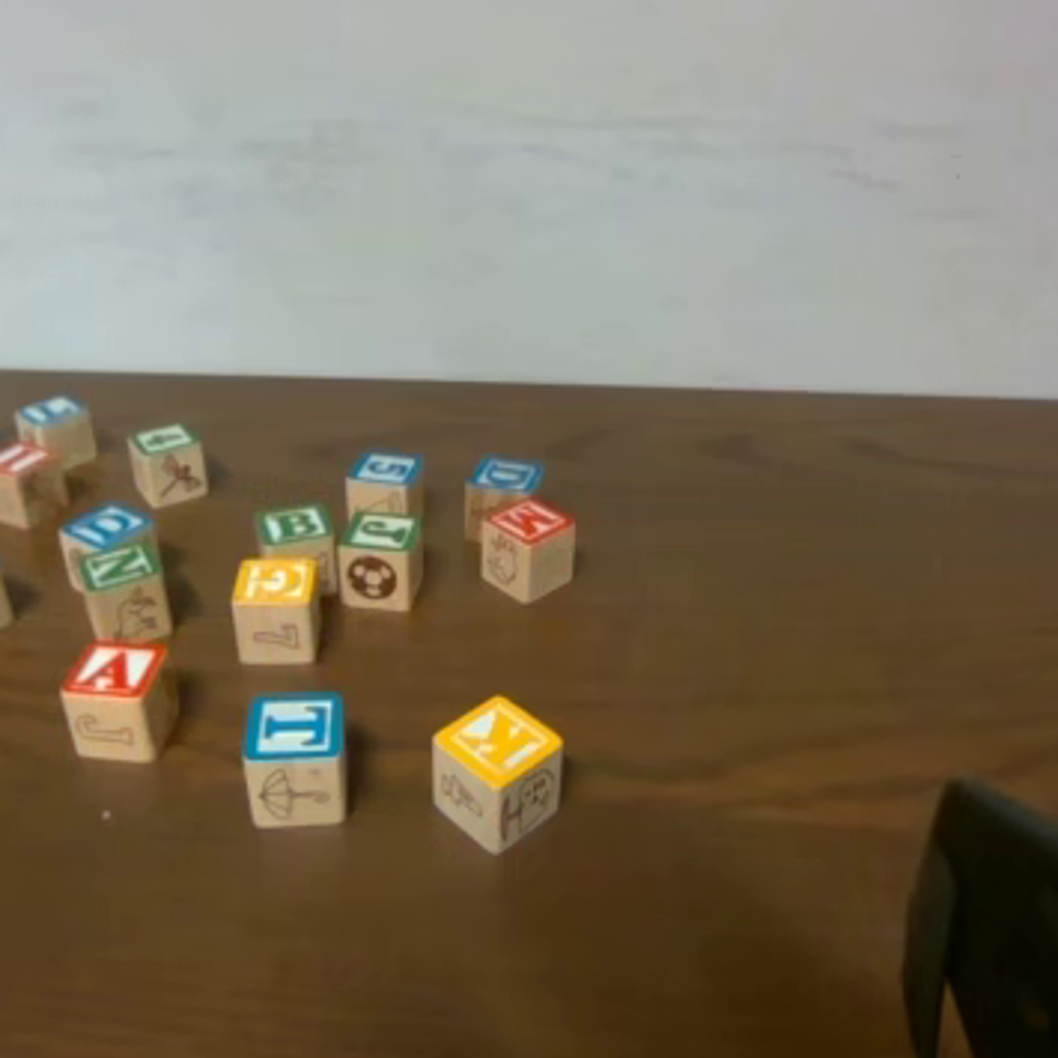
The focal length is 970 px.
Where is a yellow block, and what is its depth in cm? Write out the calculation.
Location: (502, 773)
Opposite edges: (450, 724), (547, 821)
Apparent size = sqrt((547 - 450)^2 + (821 - 724)^2) = 137 px
True size ≈ 4.4 cm
Distance from the camera = focal length * true size / apparent size = 970 * 4.4 / 137 = 31.2 cm
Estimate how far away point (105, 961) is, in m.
0.272
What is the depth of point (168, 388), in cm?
62.1
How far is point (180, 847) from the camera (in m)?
0.306
